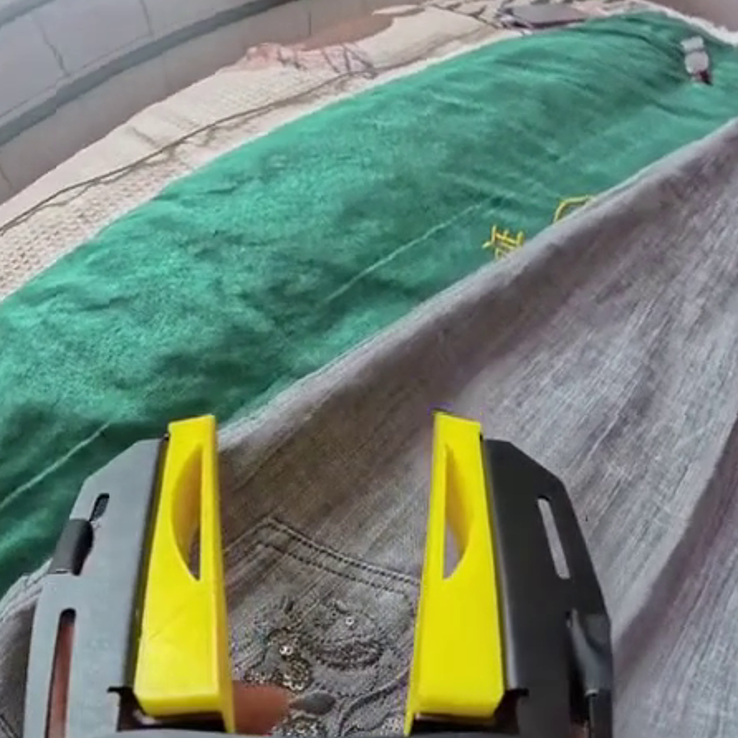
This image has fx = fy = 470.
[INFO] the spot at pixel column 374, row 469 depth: 9 inches.
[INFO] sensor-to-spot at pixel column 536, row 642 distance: 3 inches.
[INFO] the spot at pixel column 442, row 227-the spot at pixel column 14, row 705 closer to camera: The spot at pixel column 14, row 705.
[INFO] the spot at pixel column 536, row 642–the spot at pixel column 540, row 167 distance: 16 inches.
